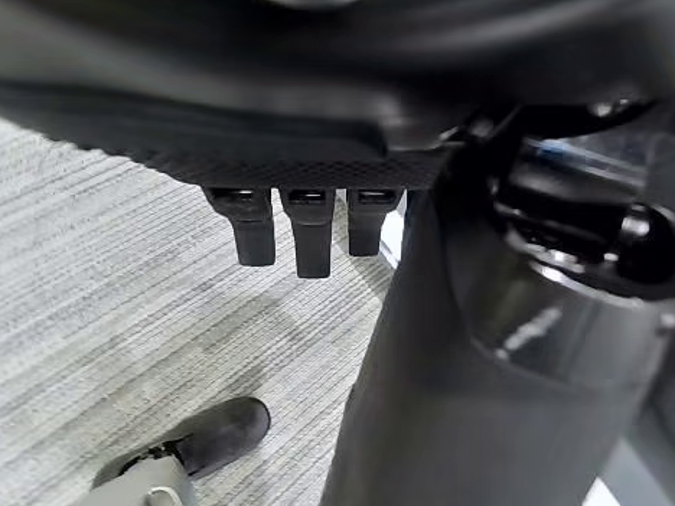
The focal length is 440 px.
Input: what's the real distance pixel (554,460) to pixel (108,294)
A) 62.5 centimeters
B) 29.8 centimeters
Output: A
Input: Roughly how far is pixel (377,33) from pixel (342,355) in the actual scene?
A) 62.5 centimeters
B) 42.6 centimeters
C) 29.1 centimeters
Output: A
Input: Please tell me the depth of pixel (342,355) as seen from the camera.
A) 126.0 centimeters
B) 33.4 centimeters
C) 64.9 centimeters
Output: C
Input: Work out how far pixel (100,375) is from pixel (439,303).
A) 102.8 centimeters
B) 285.4 centimeters
C) 171.3 centimeters
D) 61.7 centimeters
Output: D
Input: Give me the range from the camera to pixel (100,375).
A) 94.4 centimeters
B) 36.0 centimeters
C) 58.3 centimeters
Output: C
Input: Which one is less deep in the scene, pixel (515,453) or pixel (108,294)?
A) pixel (515,453)
B) pixel (108,294)
Output: A
